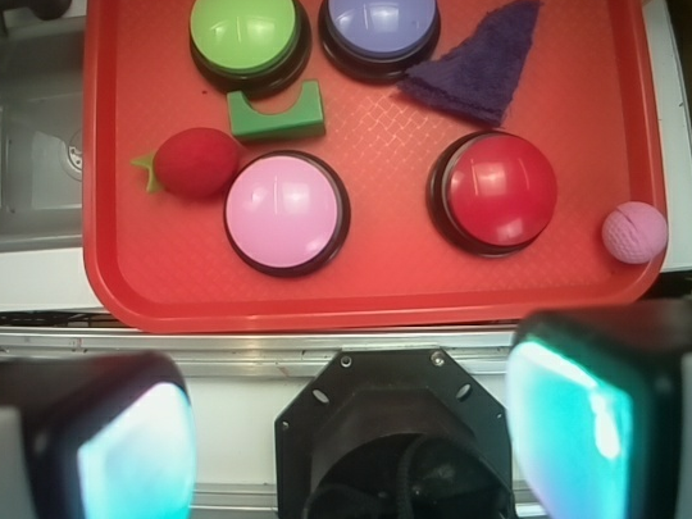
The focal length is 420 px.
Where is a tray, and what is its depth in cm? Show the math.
Location: (165, 272)
Endpoints: (85, 125), (656, 118)
Span in pixels = √((656 - 85)² + (125 - 118)²) = 571 px
Real span ≈ 41.1 cm
Depth = focal length × real span / span in pixels = 420 × 41.1 / 571 = 30.2 cm
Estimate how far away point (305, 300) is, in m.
0.296
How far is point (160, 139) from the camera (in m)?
0.300
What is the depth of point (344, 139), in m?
0.301
